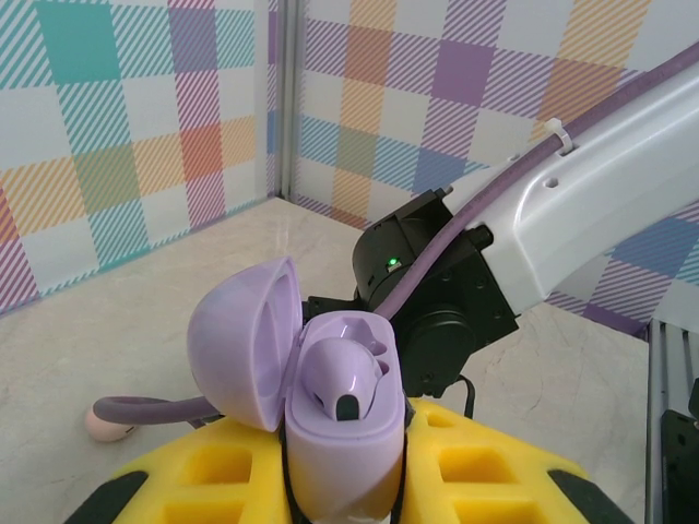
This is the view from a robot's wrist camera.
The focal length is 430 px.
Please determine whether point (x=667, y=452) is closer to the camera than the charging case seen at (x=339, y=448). Nope
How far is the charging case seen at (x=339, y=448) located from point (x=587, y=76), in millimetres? Approximately 700 millimetres.
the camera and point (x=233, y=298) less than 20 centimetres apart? Yep
